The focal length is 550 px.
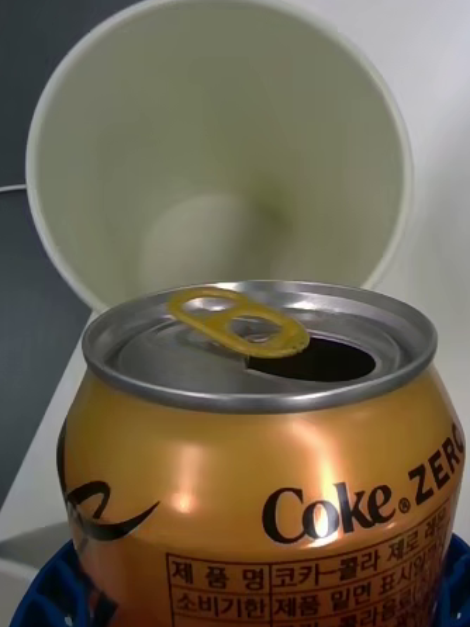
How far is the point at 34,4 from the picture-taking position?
4.628 ft

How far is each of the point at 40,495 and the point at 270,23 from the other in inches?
16.59

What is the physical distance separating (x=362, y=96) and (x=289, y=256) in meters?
0.181

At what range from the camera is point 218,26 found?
1.116 feet

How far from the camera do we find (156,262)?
1.610 feet

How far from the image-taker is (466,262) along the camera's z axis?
55.6cm

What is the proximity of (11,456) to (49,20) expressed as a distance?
1.038m

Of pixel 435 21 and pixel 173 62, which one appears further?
pixel 435 21

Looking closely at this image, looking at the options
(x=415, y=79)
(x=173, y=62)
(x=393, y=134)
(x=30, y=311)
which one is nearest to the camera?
(x=393, y=134)

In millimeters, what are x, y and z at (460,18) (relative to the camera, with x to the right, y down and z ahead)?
(250, -325, 616)

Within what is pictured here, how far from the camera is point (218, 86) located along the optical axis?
0.388 meters

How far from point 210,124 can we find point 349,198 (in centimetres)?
12.6

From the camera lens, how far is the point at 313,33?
1.054 ft

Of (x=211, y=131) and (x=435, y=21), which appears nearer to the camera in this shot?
(x=211, y=131)

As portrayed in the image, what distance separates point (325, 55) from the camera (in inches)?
12.88

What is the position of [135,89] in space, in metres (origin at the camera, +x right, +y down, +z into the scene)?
(-0.063, -0.142, 0.365)

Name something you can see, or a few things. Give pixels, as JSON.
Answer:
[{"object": "can", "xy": [263, 530]}]

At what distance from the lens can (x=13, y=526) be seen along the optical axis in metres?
0.496
